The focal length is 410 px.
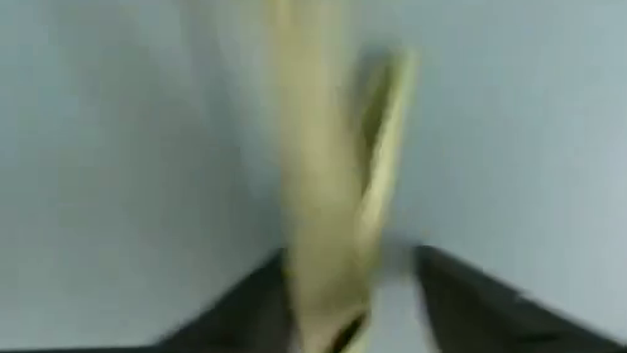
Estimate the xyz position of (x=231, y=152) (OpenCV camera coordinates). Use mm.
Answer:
(-21, -6, 107)

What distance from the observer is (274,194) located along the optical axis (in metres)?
0.107

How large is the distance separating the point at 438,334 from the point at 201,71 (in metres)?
0.083

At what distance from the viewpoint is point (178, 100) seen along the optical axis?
10.4 cm

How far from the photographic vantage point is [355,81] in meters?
0.099

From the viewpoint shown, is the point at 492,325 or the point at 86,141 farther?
the point at 86,141

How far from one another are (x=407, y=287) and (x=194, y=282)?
6.0 cm

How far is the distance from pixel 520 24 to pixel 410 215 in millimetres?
54

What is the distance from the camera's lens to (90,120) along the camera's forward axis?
4.12 inches

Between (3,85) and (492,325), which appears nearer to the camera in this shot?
(492,325)

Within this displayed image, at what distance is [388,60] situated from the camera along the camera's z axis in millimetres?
101

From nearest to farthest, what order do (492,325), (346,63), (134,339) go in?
(492,325) < (346,63) < (134,339)

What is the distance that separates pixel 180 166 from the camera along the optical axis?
0.107 meters

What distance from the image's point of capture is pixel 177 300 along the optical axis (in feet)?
0.381

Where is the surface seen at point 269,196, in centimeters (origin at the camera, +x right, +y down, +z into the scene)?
(-1.1, 0.5, 10.8)

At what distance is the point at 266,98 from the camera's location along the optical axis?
0.333 ft

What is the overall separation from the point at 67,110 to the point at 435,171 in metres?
0.094

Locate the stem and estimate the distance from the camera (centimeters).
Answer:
[324,192], 10.2 centimeters
